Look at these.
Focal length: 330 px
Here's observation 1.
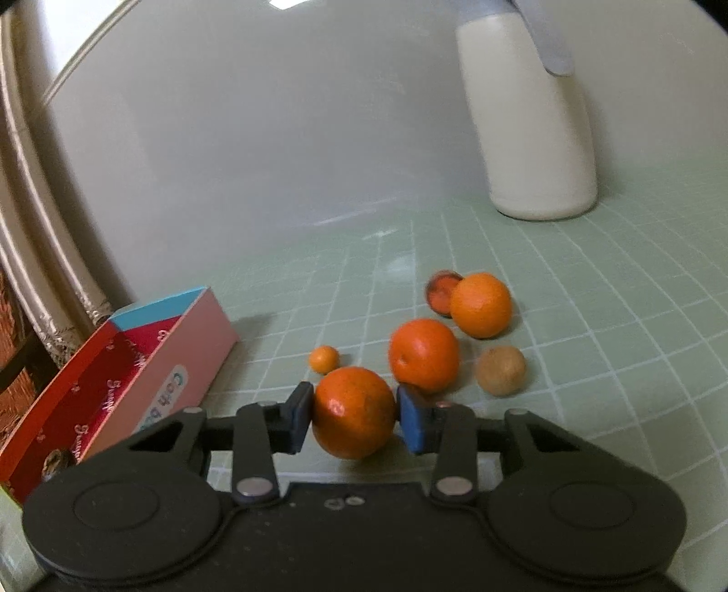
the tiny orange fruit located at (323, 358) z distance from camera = 21 cm
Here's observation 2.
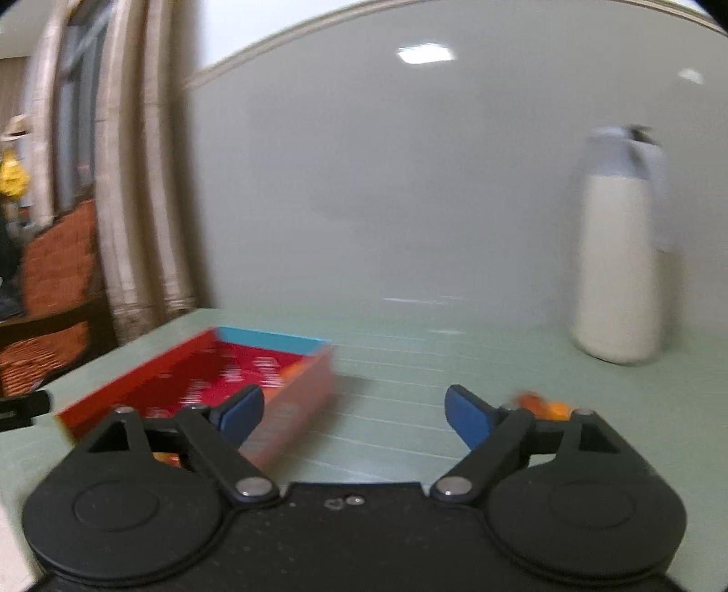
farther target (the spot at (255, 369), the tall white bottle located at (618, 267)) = the spot at (255, 369)
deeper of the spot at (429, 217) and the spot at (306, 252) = the spot at (306, 252)
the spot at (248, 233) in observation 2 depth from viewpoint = 65 cm
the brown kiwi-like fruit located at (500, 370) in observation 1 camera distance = 15 cm
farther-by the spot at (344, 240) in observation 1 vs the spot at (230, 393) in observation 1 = 18 cm
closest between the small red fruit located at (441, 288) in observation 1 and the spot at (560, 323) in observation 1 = the spot at (560, 323) in observation 1
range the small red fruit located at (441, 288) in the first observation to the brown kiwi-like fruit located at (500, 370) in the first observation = 8 cm
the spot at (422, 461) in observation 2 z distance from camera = 24 cm
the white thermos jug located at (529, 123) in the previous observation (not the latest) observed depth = 24 cm
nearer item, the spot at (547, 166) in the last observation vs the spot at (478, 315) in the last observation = the spot at (547, 166) in the last observation
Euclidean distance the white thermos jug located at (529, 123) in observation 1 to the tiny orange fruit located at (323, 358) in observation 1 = 27 cm
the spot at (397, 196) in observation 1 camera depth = 44 cm
